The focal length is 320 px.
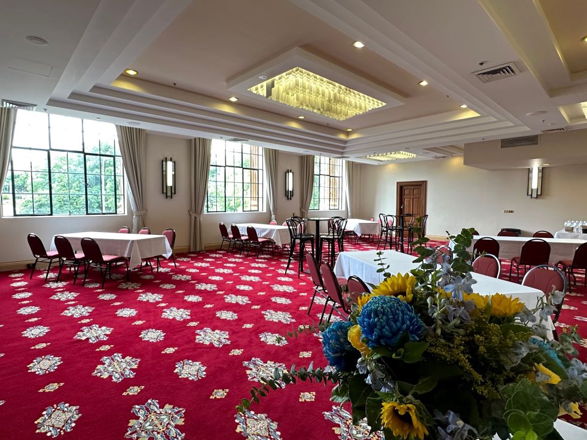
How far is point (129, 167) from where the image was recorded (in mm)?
7983

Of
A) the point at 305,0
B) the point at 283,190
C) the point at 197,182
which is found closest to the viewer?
the point at 305,0

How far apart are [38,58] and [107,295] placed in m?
3.25

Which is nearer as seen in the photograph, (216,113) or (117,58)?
(117,58)

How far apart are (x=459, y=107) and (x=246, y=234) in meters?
6.26

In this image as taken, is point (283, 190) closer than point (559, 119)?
No

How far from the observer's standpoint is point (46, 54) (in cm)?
332

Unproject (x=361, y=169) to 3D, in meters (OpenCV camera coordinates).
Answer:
(3.19, -2.38, 15.17)

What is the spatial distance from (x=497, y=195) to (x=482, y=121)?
16.7 feet

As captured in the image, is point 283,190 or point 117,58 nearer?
point 117,58

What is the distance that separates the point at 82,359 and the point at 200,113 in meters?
4.82

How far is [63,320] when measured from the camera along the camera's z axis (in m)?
3.89

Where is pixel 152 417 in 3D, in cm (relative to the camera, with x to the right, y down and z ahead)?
(-98, 138, 222)

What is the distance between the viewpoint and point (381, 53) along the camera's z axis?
143 inches

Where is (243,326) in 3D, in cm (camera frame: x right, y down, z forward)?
(-59, 126, 378)

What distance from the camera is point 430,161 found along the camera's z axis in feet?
41.6

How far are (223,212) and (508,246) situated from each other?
24.8 feet

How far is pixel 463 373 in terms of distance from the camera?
23.0 inches

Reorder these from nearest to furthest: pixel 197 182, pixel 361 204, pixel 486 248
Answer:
pixel 486 248 < pixel 197 182 < pixel 361 204

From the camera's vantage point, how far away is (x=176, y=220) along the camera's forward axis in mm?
9145

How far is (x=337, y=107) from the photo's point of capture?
6252 millimetres

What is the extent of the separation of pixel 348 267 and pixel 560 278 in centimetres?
228

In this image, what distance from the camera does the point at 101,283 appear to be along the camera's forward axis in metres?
5.58
